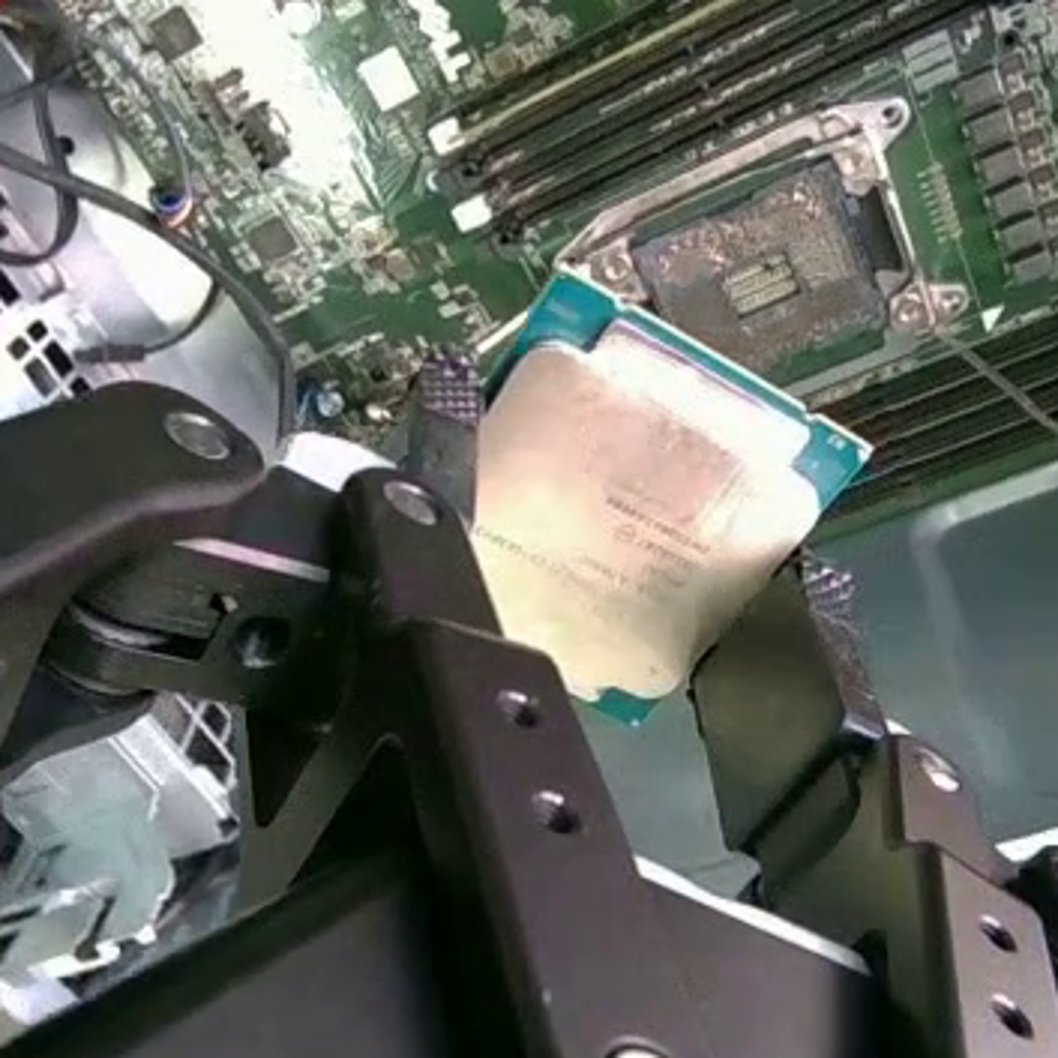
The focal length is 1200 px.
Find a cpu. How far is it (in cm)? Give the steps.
Position in the image: (663, 499)
Opposite edges: (481, 423), (755, 589)
Apparent span = √((755 - 481)² + (589 - 423)²) = 320 px
Real span ≈ 4.1 cm
Distance from the camera = focal length · real span / apparent span = 1200 · 4.1 / 320 = 15.4 cm
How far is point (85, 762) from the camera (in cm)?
36.1
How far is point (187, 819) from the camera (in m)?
0.373
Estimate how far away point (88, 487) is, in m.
0.091
